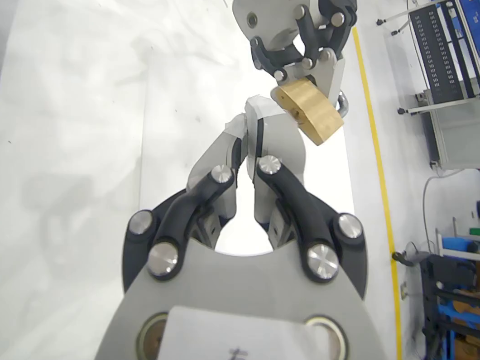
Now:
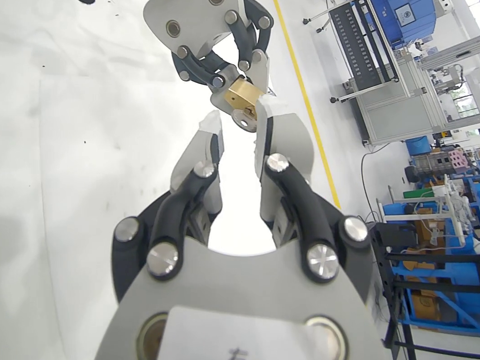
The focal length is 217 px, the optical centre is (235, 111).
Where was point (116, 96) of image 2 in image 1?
[201, 78]
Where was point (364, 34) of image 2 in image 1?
[448, 41]
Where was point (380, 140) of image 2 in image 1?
[452, 164]
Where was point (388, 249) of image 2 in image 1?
[439, 285]
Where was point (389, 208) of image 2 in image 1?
[449, 241]
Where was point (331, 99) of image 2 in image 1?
[399, 110]
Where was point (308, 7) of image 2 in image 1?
[384, 7]
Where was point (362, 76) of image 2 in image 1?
[440, 89]
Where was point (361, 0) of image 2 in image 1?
[449, 2]
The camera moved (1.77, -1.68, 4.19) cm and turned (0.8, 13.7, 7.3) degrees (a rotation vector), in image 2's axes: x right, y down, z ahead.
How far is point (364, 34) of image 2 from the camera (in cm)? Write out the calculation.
Same point in image 1: (448, 41)
Lens distortion: too large to triangulate
Depth: about 238.7 cm
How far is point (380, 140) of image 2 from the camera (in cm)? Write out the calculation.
Same point in image 1: (452, 164)
Lens distortion: too large to triangulate
Depth: about 281.5 cm
